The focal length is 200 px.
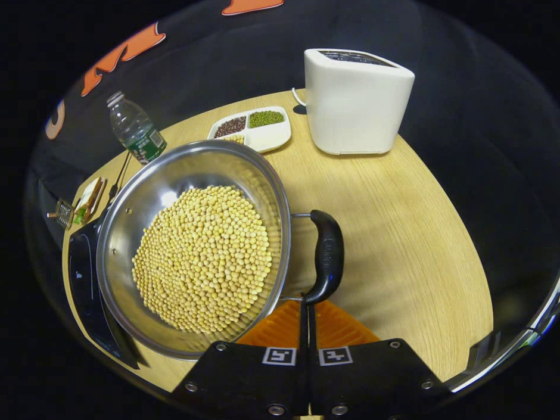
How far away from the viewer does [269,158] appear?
0.951 ft

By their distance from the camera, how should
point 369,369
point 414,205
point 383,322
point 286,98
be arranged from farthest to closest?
point 286,98 > point 414,205 > point 383,322 > point 369,369

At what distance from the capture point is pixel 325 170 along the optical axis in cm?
25.9

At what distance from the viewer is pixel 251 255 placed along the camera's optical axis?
0.662 feet

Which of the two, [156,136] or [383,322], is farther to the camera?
[156,136]

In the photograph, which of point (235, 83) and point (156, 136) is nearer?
point (156, 136)

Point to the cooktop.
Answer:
(83, 281)

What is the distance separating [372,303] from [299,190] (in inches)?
6.82

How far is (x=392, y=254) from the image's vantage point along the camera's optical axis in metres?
0.183

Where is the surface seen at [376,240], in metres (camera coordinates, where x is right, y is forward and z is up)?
(0.106, 0.195, -0.037)

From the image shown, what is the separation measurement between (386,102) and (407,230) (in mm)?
173

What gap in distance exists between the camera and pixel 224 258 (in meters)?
0.205

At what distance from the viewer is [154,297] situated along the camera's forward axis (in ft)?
0.625

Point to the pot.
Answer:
(125,233)

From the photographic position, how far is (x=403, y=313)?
14.4 cm

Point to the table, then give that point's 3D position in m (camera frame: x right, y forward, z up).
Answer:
[400, 233], at (0.137, 0.194, -0.028)

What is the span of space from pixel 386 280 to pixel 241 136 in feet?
1.057

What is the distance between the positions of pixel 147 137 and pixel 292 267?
0.293m

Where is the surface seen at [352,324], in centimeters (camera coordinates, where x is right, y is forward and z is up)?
(4.0, 8.6, -7.2)

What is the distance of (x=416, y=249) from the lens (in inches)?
7.05
